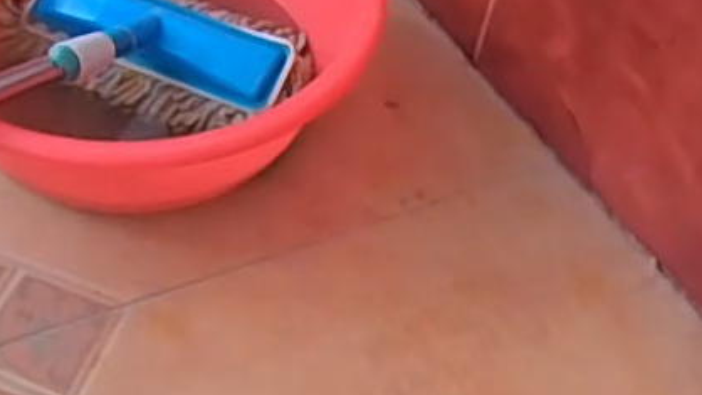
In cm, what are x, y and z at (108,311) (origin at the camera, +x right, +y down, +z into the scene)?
(-17.1, 8.2, 68.2)

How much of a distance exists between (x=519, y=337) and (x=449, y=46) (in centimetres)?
29.8

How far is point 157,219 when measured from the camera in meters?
0.736

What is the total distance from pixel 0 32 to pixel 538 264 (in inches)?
18.87

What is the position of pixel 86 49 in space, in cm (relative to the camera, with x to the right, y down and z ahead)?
(-19.6, -10.9, 70.2)

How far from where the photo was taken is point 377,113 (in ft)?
2.755

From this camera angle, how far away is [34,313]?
673 millimetres

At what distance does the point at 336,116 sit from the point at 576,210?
0.202 metres

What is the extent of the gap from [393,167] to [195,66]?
179mm

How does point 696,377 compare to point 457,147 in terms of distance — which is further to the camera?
point 457,147

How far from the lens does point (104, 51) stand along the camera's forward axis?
0.718 m

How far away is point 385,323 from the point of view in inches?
27.91

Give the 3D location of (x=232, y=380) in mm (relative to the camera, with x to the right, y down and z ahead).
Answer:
(-80, 122, 662)

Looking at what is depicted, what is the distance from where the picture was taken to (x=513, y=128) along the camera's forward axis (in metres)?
0.851

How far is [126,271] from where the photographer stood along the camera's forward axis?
2.312 ft

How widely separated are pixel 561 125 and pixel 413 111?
117mm

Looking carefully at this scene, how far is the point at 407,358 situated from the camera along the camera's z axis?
0.694 metres

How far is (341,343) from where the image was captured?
0.693m

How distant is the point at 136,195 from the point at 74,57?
0.111 meters
